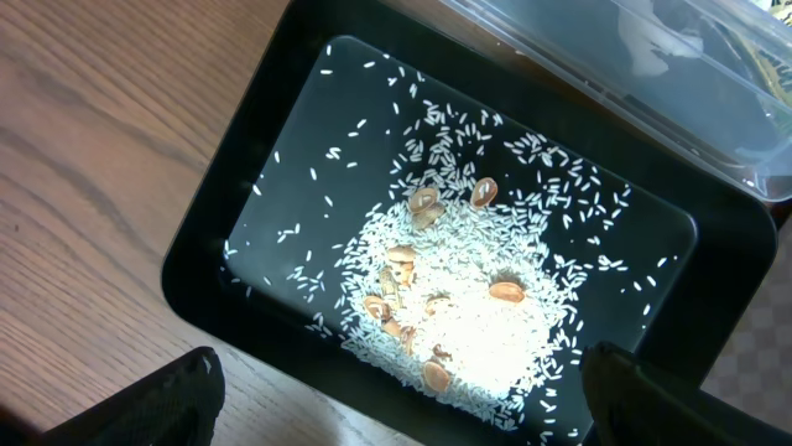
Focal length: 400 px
| the black tray @ x=681, y=346 left-right offset from the jaws | 156 millimetres right. |
| the black tray @ x=681, y=346 along-axis offset from fingertips | 97 millimetres. |
